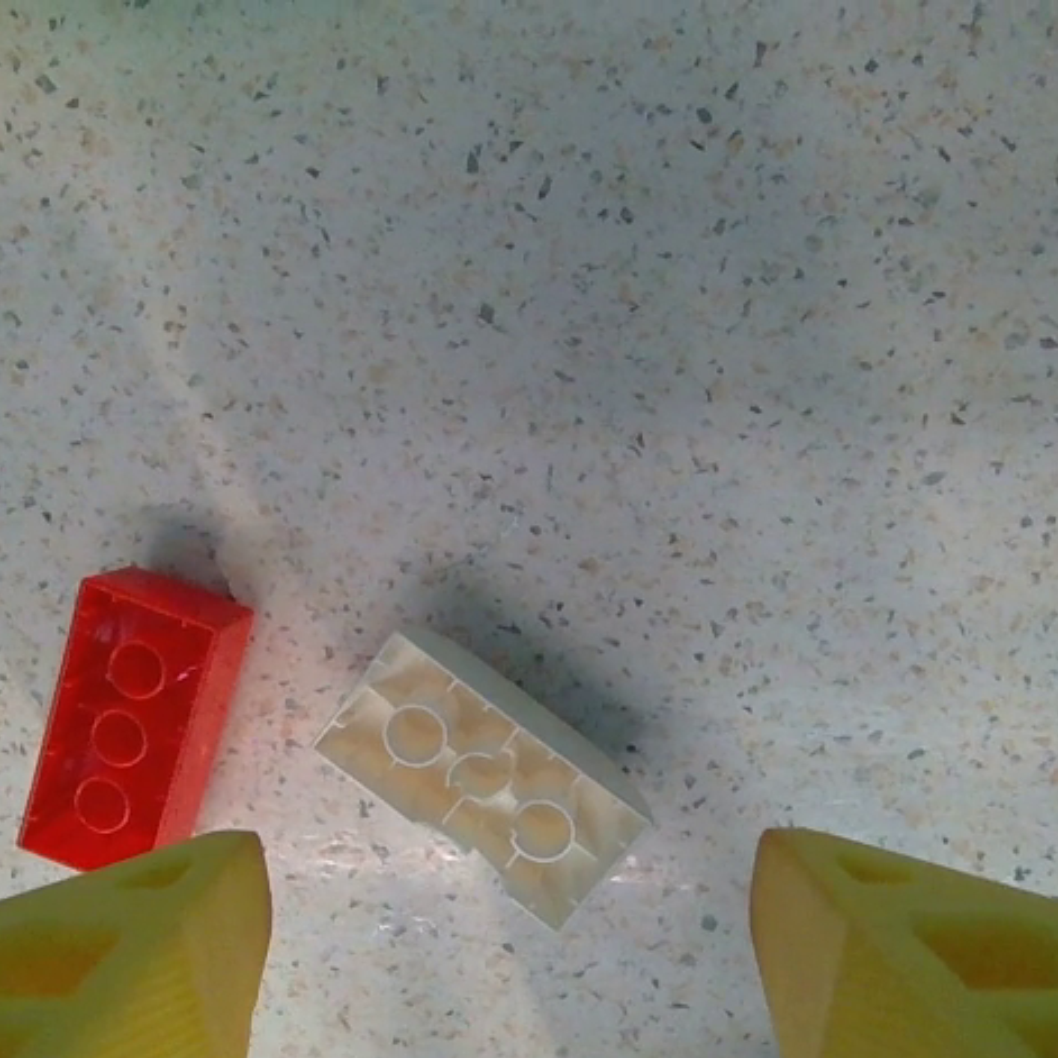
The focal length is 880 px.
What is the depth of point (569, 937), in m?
0.203
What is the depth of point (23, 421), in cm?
20.4
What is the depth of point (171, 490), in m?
0.201
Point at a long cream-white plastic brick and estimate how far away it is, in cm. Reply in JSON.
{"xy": [484, 778], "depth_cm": 17.7}
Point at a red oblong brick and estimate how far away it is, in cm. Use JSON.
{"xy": [133, 713], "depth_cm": 18.6}
